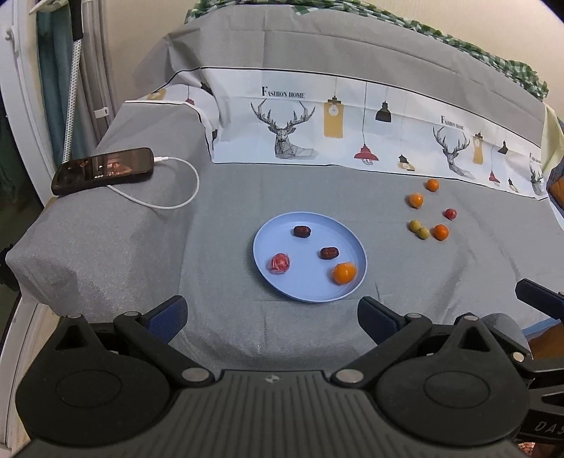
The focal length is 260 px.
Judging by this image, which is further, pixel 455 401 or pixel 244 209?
pixel 244 209

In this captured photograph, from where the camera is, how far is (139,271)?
27.3 cm

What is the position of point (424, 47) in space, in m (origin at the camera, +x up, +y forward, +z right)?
(0.618, 0.587, 0.495)

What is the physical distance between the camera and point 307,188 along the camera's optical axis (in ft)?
1.99

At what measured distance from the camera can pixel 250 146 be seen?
70.6cm

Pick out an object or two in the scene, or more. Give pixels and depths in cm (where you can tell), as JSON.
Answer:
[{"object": "white cable", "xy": [170, 207]}, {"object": "black phone", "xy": [103, 170], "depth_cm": 31.2}, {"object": "orange", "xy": [344, 273], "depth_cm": 41.3}, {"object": "red wrapped fruit", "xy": [280, 263], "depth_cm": 41.7}, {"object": "printed deer cloth", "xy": [353, 134], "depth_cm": 73.6}, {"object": "blue plate", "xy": [279, 282], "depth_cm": 41.7}]

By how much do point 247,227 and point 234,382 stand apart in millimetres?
453

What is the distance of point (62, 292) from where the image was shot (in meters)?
0.22

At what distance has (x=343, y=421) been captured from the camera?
0.04m

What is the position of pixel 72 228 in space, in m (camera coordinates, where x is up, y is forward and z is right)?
(0.008, 0.250, -0.245)

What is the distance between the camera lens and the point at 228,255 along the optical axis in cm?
45.2

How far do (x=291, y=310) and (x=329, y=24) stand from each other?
77.1 centimetres

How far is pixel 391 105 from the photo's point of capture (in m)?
0.70

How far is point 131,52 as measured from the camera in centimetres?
71.1

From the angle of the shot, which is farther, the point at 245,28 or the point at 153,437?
the point at 245,28

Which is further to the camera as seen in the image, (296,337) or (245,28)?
(245,28)

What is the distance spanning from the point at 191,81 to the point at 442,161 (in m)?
0.86

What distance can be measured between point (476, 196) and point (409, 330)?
0.86m
